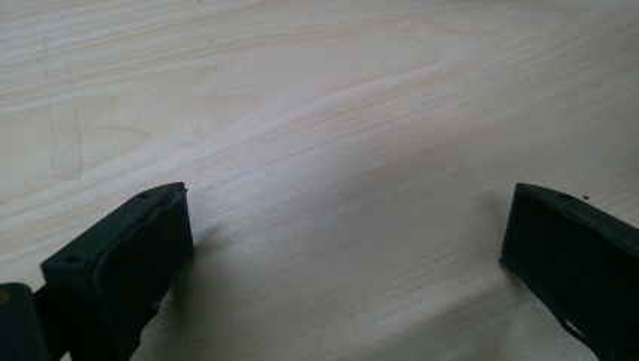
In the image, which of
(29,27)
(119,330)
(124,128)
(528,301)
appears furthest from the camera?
(29,27)

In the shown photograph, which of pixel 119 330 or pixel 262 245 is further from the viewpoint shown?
pixel 262 245

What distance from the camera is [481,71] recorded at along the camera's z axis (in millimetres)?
133

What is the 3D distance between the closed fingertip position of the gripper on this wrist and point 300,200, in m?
0.017

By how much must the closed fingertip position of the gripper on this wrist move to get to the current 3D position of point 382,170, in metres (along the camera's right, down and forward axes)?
(0.012, -0.011, 0.000)

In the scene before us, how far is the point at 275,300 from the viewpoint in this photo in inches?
3.77

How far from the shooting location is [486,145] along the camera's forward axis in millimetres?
118

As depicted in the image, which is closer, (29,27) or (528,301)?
(528,301)

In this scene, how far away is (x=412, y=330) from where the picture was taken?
3.64 inches

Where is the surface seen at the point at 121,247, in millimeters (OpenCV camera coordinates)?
(-38, 13, 62)

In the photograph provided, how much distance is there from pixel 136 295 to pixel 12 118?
4.23 inches

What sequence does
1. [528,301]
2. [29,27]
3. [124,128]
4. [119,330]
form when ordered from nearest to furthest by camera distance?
1. [119,330]
2. [528,301]
3. [124,128]
4. [29,27]

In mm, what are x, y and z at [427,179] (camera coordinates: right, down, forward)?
(37, 0, 112)

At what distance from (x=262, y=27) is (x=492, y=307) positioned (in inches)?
5.40

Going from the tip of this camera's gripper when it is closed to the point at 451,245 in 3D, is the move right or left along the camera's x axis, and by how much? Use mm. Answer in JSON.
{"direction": "right", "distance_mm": 32}

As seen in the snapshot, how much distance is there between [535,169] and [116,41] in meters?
0.174

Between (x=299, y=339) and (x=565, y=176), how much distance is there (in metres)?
0.104

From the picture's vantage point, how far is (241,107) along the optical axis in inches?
4.91

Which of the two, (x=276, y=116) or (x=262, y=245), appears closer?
(x=262, y=245)

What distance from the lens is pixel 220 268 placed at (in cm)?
10.0

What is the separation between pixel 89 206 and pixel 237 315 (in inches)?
2.44

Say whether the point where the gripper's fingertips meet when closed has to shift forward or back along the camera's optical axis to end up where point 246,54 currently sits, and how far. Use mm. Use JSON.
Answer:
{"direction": "forward", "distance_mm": 22}

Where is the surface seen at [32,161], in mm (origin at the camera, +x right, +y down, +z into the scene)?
(-101, -7, 114)

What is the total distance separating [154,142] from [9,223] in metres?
0.051

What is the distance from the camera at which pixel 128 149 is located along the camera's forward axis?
11.7 centimetres

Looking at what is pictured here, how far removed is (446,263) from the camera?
10.0cm

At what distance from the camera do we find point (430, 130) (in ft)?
0.396
